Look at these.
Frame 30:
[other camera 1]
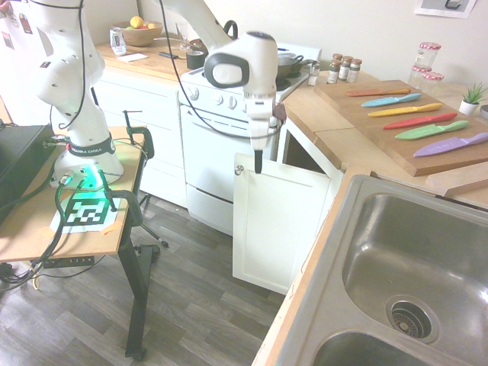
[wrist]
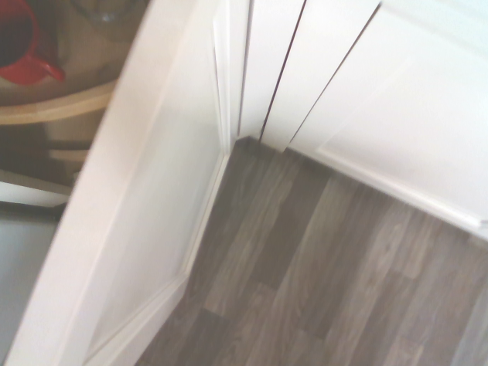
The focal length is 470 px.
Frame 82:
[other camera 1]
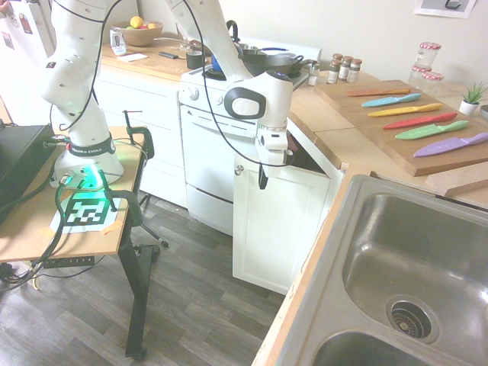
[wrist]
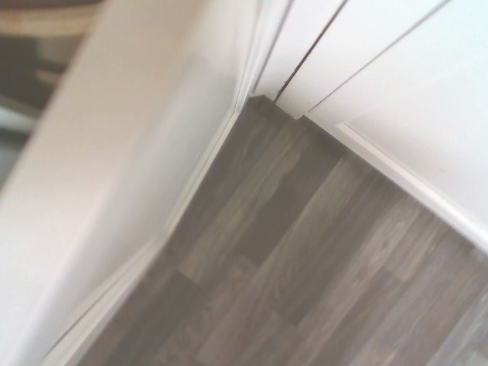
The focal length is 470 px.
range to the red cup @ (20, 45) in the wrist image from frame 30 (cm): 55.8
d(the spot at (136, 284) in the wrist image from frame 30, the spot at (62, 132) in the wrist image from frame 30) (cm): 55.5
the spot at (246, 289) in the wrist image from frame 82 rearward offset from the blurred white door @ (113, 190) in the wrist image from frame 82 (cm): 78.2
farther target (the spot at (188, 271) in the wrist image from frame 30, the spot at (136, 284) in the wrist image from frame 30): spot at (188, 271) in the wrist image from frame 30
